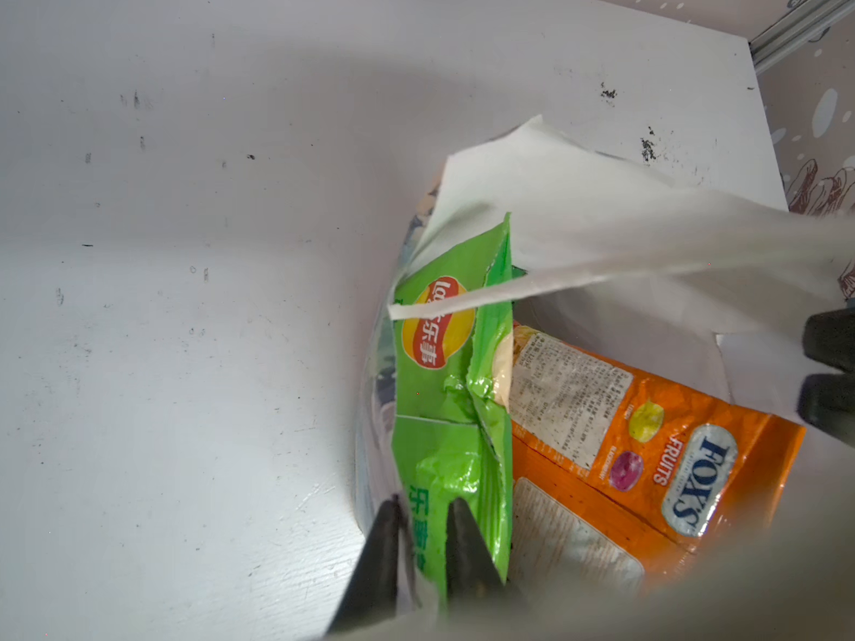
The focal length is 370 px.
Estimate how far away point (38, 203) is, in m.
0.280
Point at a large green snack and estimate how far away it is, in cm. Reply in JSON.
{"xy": [450, 445], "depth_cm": 14.1}
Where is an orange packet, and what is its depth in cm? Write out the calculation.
Location: (690, 458)
Edge pixels: (604, 532), (660, 377)
Span in the image = √((660 - 604)² + (532 - 377)²) = 165 px
True span ≈ 7.1 cm
Depth = focal length · true span / span in the image = 370 · 7.1 / 165 = 15.9 cm
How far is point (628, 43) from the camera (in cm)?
52.6
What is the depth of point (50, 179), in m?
0.285
